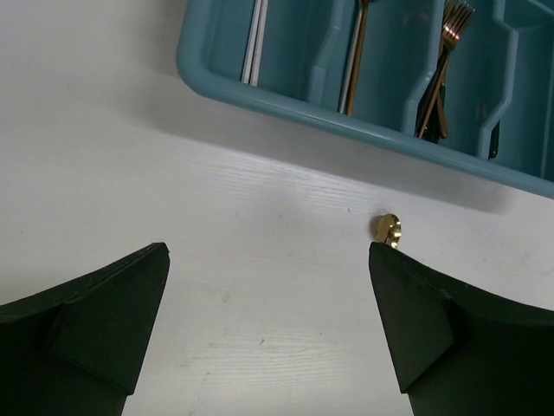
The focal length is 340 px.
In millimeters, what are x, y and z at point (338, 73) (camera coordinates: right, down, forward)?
(71, -168, 405)

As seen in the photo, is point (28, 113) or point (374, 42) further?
point (374, 42)

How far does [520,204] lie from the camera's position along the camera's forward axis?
518 millimetres

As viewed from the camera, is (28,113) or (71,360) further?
(28,113)

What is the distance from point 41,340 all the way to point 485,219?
548 mm

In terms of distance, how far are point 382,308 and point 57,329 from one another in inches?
4.22

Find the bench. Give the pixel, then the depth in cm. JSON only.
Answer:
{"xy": [130, 191], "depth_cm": 32.9}

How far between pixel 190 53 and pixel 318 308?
29.4cm

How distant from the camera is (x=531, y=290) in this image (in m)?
0.522

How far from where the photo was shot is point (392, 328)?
0.121 metres

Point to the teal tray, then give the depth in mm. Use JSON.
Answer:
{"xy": [286, 103], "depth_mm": 289}

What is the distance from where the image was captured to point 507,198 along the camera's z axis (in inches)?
20.01

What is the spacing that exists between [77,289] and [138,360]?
43 mm

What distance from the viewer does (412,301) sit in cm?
10.2

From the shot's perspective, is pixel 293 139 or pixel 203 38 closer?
pixel 203 38

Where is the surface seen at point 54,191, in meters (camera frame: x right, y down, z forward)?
(-0.205, -0.020, 0.307)

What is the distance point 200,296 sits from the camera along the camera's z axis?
0.350 m

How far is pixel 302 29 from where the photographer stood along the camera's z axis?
36.7cm

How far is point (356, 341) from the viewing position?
413 mm
